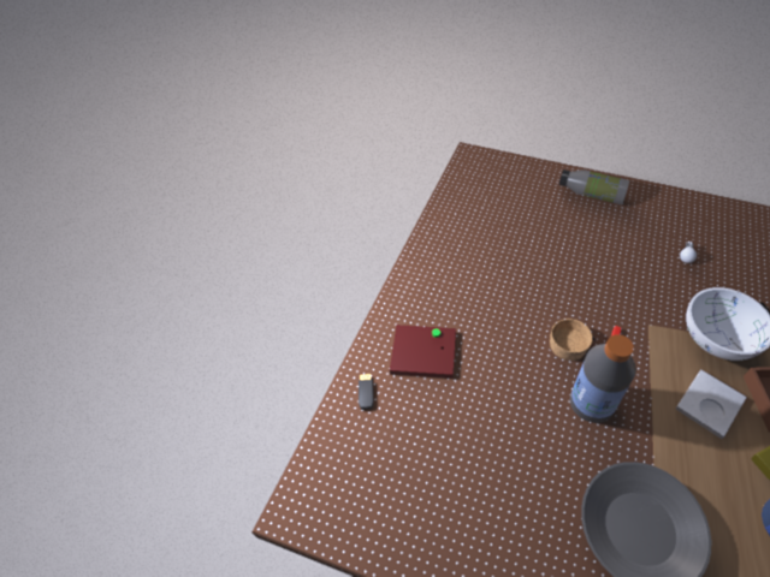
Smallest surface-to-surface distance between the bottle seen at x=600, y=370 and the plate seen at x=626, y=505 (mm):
64 millimetres
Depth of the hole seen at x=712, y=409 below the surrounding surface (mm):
5 millimetres
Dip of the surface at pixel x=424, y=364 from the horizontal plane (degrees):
0 deg
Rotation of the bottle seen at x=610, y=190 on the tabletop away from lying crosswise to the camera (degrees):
25 deg
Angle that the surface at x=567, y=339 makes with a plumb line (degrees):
90 deg
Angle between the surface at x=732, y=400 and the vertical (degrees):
90 deg
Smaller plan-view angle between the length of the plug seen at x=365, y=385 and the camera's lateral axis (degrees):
87 deg
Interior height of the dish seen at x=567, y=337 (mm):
21 millimetres
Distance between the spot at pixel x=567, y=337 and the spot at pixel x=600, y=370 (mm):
159 millimetres
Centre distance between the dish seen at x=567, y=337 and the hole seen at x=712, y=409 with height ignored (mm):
204 millimetres
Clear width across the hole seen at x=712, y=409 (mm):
32 millimetres
